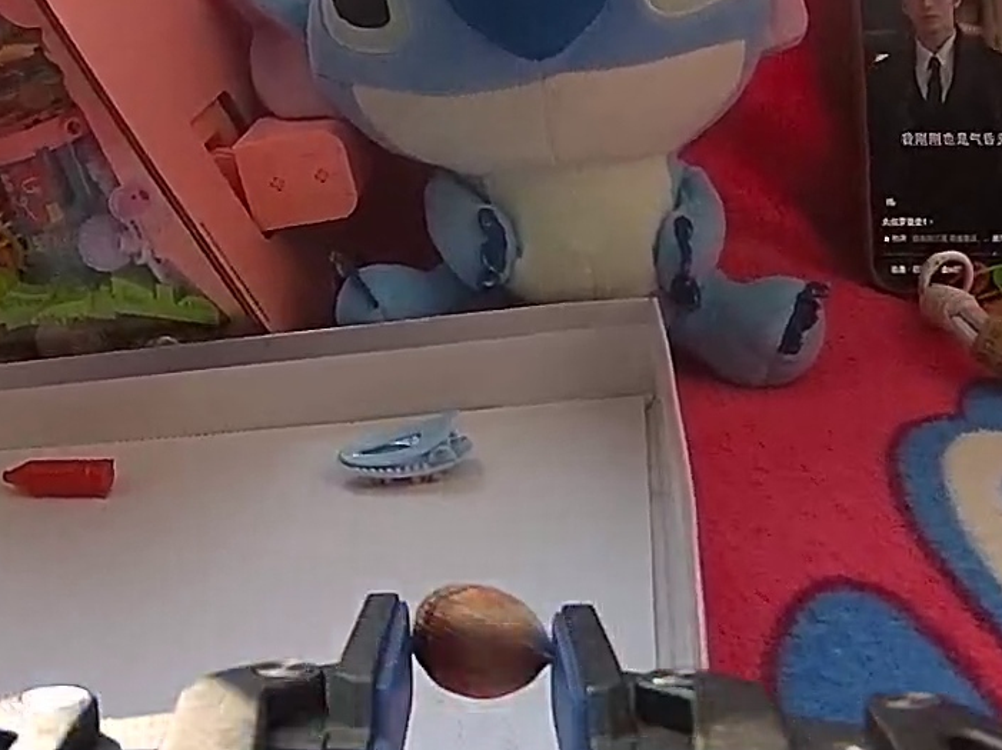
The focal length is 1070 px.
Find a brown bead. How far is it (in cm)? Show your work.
Position in the image: (478, 640)
Edge pixels: (481, 586), (481, 699)
Apparent span = 699 - 586 = 113 px
True span ≈ 1.5 cm
Distance = focal length × true span / apparent span = 1070 × 1.5 / 113 = 14.2 cm
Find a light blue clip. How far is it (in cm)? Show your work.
Position in the image: (430, 446)
Edge pixels: (354, 474), (467, 437)
Apparent span = √((467 - 354)² + (474 - 437)²) = 119 px
True span ≈ 3.5 cm
Distance = focal length × true span / apparent span = 1070 × 3.5 / 119 = 31.5 cm
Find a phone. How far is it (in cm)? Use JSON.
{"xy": [955, 92], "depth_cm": 36.1}
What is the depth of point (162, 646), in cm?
26.7
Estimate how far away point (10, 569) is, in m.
0.303
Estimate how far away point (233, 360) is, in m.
0.345
